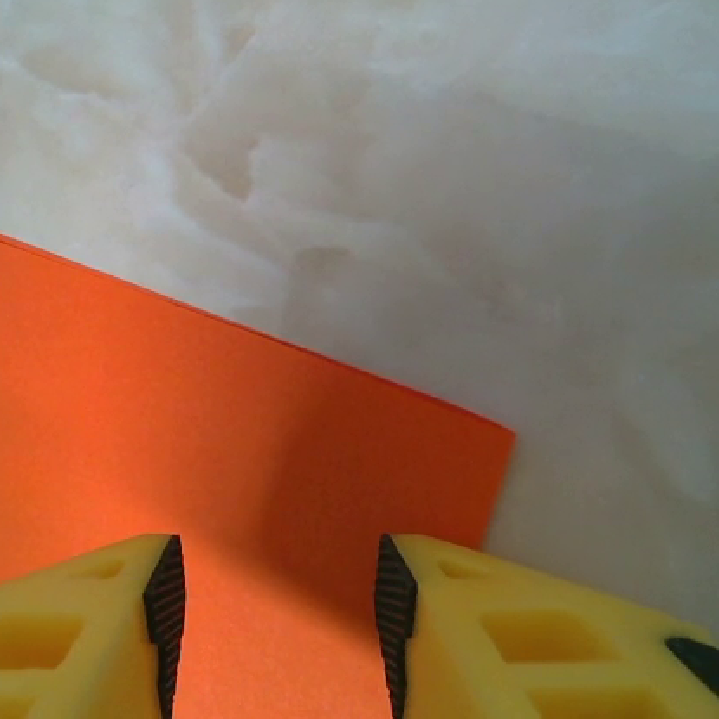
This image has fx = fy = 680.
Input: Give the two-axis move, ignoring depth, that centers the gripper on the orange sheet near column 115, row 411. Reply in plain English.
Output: 2.8 cm to the left and 0.8 cm up to line up with the orange sheet near column 115, row 411.
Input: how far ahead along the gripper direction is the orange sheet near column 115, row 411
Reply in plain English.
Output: 2.7 cm forward.
